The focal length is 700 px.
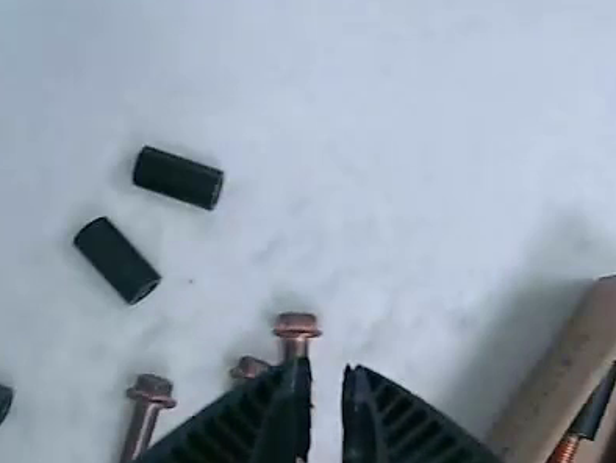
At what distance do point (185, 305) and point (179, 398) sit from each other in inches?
1.48

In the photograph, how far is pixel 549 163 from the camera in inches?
11.94

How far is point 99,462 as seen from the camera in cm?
28.7

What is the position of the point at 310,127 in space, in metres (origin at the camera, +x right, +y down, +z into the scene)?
(0.001, -0.044, 0.301)

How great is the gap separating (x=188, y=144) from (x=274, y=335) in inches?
3.41

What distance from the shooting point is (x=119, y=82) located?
11.79 inches

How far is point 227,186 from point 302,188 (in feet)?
0.10

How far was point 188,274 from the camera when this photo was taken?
29.4 centimetres

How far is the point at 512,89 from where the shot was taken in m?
0.30

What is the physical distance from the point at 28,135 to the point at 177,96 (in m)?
0.06

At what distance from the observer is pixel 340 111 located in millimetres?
302

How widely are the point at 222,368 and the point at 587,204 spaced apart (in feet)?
0.56

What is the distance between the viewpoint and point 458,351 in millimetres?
295

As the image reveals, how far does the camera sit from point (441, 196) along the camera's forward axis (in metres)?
0.30

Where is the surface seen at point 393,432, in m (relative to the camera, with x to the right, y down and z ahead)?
(0.013, 0.032, 0.109)

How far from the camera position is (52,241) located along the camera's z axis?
0.964 feet

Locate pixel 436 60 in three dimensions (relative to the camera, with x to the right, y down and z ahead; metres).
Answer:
(0.056, -0.074, 0.305)

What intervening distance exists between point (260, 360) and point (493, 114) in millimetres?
144
